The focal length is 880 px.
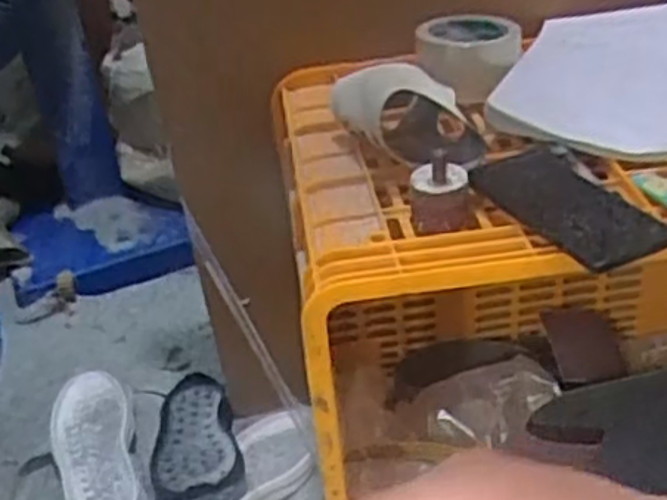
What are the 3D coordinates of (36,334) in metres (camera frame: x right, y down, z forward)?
(-0.469, 0.134, 1.389)

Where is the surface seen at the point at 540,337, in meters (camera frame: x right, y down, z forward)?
(0.274, 0.116, 1.154)

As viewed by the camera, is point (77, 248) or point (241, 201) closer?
point (241, 201)

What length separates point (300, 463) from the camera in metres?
1.042

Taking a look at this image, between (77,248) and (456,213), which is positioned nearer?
(456,213)

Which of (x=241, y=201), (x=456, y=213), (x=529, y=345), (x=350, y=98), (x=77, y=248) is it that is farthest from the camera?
(x=77, y=248)

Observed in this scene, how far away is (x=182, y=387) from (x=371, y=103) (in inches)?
22.75

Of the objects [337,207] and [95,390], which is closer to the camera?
[337,207]

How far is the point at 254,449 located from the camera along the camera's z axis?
1101mm

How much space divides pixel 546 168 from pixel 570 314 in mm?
499

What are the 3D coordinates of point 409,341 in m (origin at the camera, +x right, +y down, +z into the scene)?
(0.099, 0.120, 1.138)

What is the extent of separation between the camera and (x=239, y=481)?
102.3 centimetres

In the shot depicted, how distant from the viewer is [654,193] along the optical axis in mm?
666

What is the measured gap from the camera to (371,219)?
2.260 ft

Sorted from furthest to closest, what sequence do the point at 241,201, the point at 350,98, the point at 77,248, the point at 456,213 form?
the point at 77,248
the point at 241,201
the point at 350,98
the point at 456,213

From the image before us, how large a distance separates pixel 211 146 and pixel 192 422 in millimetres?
363

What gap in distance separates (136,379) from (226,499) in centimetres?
30.7

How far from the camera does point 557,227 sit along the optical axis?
2.007ft

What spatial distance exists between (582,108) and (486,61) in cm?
9.7

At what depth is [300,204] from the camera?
0.769 metres

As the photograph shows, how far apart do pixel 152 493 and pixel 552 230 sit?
0.666 metres

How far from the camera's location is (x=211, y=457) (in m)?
1.048

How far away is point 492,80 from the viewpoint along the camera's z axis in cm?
80.9
